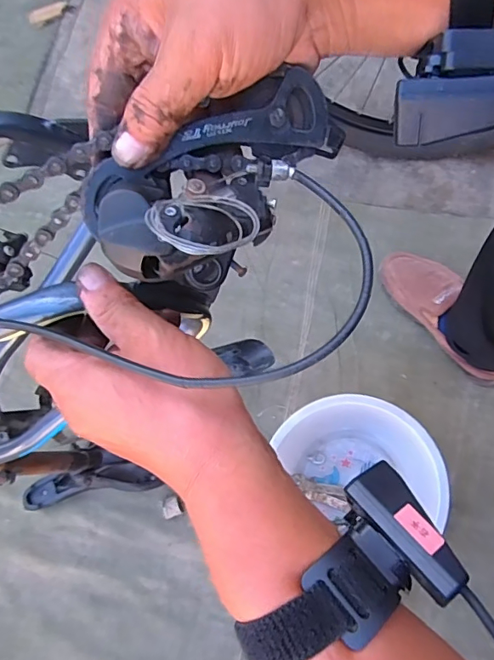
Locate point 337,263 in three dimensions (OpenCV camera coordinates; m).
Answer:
(0.158, -0.113, 0.843)

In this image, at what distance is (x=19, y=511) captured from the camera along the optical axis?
80.3cm

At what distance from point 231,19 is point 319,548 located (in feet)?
0.732

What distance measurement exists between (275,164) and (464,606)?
0.699 meters

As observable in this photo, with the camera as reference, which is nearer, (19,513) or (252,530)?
(252,530)

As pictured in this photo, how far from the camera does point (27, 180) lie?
0.790ft

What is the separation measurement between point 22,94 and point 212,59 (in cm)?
99.5

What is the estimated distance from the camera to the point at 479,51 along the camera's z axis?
0.211m

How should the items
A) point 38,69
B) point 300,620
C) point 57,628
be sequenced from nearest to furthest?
point 300,620, point 57,628, point 38,69

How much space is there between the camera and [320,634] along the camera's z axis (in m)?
0.197

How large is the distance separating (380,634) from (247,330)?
0.644 meters

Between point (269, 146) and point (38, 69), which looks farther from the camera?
point (38, 69)

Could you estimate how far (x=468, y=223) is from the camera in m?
0.815

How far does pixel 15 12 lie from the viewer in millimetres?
1073

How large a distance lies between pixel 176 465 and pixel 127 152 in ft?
0.481

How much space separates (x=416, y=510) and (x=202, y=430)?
4.58 inches

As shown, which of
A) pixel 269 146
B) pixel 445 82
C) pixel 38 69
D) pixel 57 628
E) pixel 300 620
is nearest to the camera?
pixel 300 620

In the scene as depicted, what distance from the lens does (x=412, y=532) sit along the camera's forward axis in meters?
0.237

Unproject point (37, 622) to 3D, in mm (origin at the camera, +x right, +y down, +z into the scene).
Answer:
(-300, 423, 744)

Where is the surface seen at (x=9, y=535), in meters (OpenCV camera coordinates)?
(-0.361, 0.315, 0.792)

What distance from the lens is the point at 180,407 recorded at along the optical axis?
23.0cm

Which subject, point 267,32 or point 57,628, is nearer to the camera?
point 267,32

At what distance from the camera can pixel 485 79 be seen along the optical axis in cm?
21.6
